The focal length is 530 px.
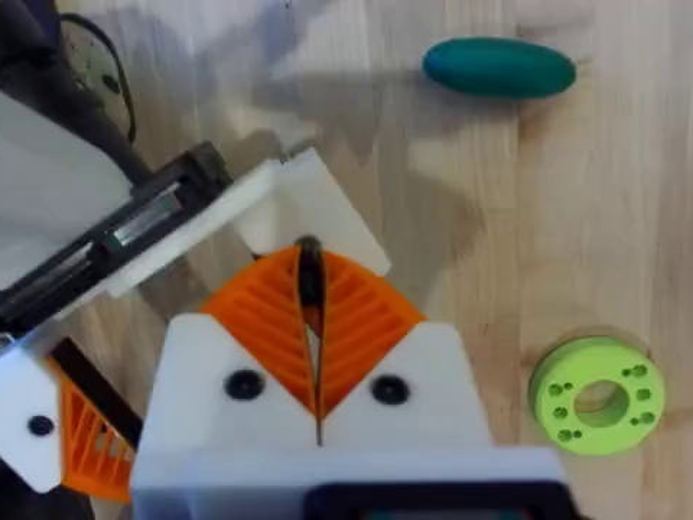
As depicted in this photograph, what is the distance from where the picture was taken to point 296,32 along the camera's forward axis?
333 millimetres

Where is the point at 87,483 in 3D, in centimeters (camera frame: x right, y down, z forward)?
(-11.3, 9.7, 22.4)

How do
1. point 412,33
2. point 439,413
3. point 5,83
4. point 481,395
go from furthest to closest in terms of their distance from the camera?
point 481,395
point 412,33
point 5,83
point 439,413

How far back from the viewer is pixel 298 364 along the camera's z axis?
0.150 meters

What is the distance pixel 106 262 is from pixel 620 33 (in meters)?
0.330

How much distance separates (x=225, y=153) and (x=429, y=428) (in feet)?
0.887

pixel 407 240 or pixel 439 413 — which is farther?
pixel 407 240

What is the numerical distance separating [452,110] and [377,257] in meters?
0.189

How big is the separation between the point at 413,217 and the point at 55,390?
9.62 inches

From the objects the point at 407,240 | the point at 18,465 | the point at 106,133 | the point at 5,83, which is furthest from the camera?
the point at 407,240

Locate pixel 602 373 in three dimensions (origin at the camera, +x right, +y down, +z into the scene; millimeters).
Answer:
(178, 79, 382)

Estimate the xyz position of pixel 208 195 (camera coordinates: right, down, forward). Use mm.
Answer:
(-46, -22, 174)

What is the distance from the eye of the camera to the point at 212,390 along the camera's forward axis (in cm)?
13.4

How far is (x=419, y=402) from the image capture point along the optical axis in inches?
5.46

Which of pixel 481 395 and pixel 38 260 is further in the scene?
pixel 481 395

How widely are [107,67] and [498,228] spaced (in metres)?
0.285

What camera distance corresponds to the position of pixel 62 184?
0.151m

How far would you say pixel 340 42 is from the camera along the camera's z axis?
335 millimetres

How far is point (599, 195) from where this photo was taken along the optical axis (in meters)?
0.366

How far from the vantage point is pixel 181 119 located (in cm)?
34.8

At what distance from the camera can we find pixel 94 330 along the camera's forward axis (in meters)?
0.393

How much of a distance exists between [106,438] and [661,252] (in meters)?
0.365

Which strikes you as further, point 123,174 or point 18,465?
point 18,465
